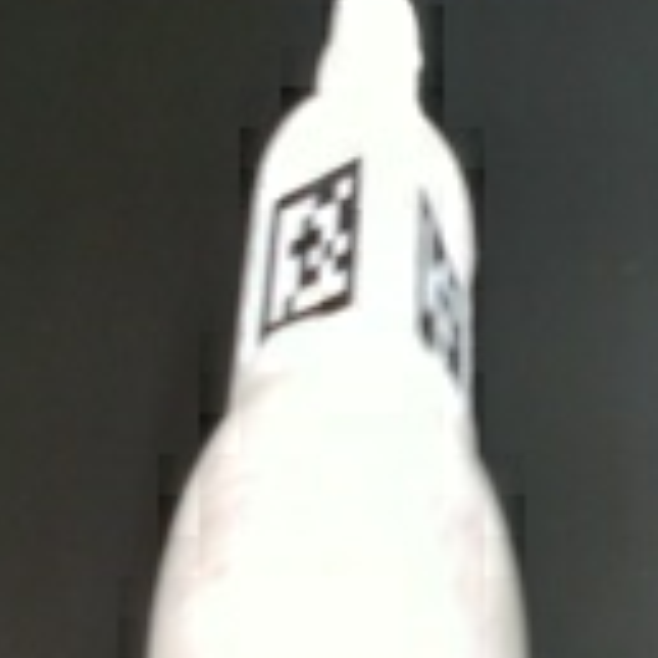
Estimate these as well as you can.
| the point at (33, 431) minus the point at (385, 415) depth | 5.7 centimetres |
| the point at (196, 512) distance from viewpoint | 12.5 centimetres |
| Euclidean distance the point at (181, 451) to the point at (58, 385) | 2.8 centimetres |
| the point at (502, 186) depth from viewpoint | 19.7 centimetres |
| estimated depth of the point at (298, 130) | 15.6 centimetres |
